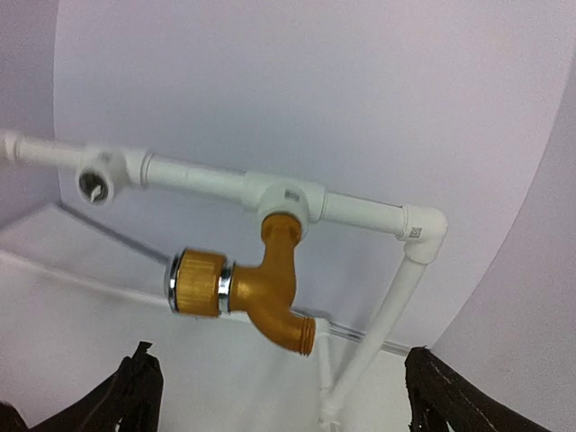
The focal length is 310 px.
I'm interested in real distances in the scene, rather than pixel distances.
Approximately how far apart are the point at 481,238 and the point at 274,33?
0.511 meters

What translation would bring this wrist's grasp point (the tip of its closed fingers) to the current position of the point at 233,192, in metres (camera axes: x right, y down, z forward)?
(-0.036, -0.068, 0.120)

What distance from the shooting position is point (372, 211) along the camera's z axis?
228 millimetres

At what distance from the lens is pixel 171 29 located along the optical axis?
20.40 inches

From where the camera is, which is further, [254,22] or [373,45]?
[254,22]

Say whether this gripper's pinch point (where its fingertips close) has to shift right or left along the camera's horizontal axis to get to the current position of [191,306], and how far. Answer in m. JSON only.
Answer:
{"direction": "left", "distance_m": 0.047}

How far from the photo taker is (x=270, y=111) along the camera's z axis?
0.526 meters

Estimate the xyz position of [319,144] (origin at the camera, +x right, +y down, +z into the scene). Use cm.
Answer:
(6.6, -12.4, 52.2)

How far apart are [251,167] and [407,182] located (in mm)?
286

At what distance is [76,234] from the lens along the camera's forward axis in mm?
655

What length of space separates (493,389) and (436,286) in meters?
0.254

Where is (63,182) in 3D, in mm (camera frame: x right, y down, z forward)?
(-681, -108, 803)

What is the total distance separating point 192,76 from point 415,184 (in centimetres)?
46.0

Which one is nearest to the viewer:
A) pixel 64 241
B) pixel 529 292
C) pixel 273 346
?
pixel 529 292

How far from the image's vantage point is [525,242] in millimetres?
396

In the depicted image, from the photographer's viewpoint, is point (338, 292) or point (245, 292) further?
point (338, 292)

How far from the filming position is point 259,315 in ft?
0.478

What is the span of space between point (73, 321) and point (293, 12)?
669 mm

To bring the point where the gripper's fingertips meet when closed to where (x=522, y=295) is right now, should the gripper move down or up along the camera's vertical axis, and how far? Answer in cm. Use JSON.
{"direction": "down", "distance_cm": 6.5}

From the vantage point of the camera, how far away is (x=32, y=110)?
0.664 meters

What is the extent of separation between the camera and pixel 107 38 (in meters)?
0.573

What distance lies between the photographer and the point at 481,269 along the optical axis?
0.500 meters

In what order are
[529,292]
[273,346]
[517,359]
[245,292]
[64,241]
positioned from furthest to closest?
[64,241]
[273,346]
[529,292]
[517,359]
[245,292]

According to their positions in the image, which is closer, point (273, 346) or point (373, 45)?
point (373, 45)

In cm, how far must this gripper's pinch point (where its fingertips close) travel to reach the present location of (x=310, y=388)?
48.0

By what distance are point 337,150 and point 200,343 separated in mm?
420

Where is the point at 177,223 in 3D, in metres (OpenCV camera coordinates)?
(-0.246, 0.016, 0.710)
